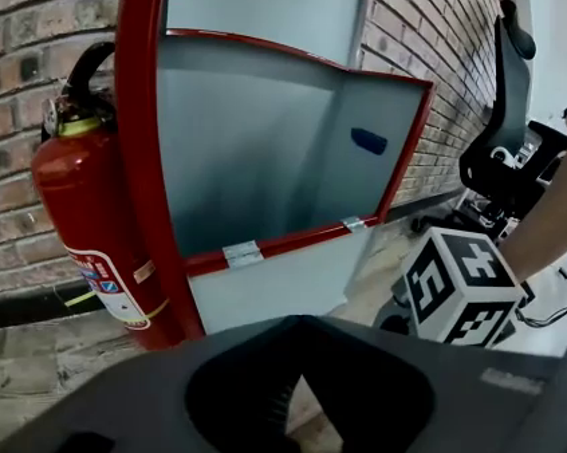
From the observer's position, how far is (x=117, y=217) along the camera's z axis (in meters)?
0.183

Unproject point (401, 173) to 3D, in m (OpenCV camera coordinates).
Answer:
(0.178, -0.080, 0.272)

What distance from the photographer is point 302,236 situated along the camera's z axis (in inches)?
9.52

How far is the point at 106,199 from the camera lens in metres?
0.168

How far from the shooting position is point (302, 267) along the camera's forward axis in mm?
271

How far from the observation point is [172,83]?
0.215 m

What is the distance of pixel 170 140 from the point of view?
259 millimetres

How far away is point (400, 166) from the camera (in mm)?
267

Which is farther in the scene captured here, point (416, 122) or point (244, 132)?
point (244, 132)

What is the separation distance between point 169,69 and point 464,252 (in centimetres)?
37.2

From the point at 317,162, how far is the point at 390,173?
16.9 cm

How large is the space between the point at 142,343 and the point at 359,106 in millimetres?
617

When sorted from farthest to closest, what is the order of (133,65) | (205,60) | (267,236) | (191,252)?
(267,236)
(191,252)
(205,60)
(133,65)

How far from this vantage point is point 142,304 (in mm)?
264

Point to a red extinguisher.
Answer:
(82, 208)

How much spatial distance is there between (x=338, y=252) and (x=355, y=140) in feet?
0.691

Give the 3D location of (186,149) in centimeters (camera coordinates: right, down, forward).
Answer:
(-14.7, -11.6, 28.0)

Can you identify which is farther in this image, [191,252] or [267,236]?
[267,236]
